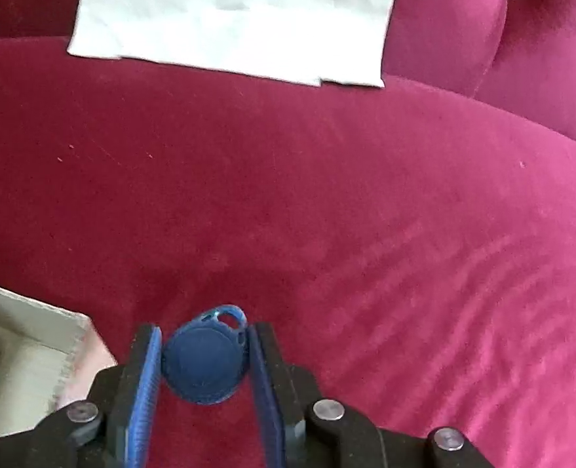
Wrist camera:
1. For this image, determine the depth of the blue key fob near <206, 366>. (Unit: cm)
11.8 centimetres
2. which one closer to camera, the spot at <169, 237> or the spot at <376, 63>?
The spot at <169, 237>
3. How do the spot at <69, 21> and the spot at <409, 250> compare, which is closer to the camera?
The spot at <409, 250>
